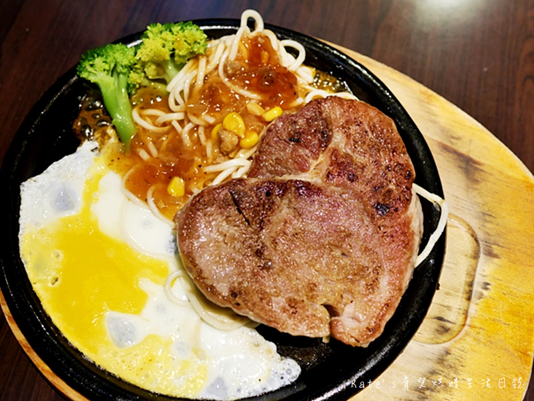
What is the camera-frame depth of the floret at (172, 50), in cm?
34.2
